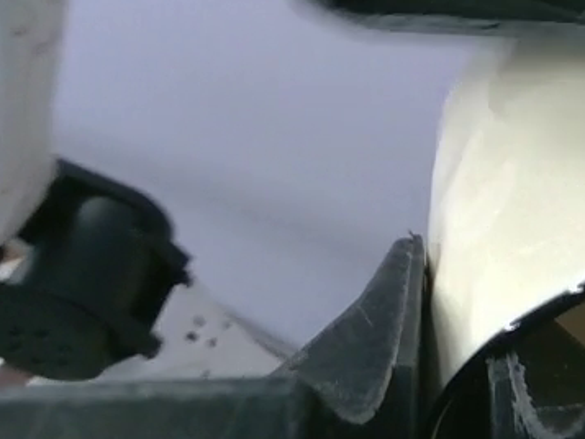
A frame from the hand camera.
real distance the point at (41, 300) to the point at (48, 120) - 8.7 cm
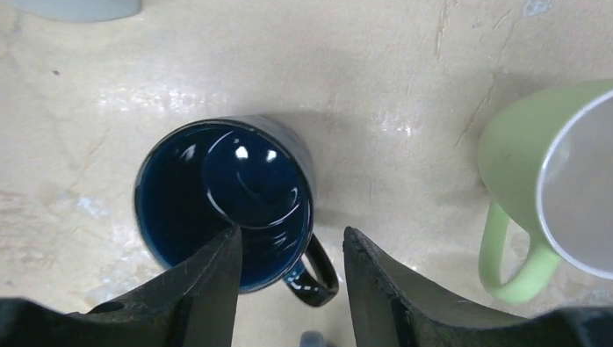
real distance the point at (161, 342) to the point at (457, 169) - 23.4 cm
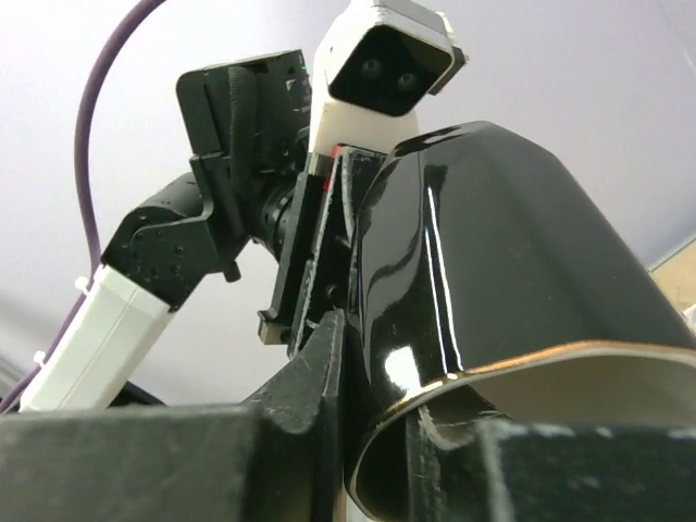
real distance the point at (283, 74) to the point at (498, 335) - 20.8 cm
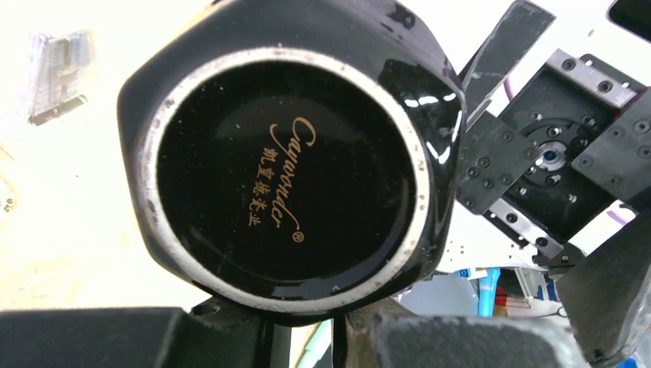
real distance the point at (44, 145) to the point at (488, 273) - 121.7 cm
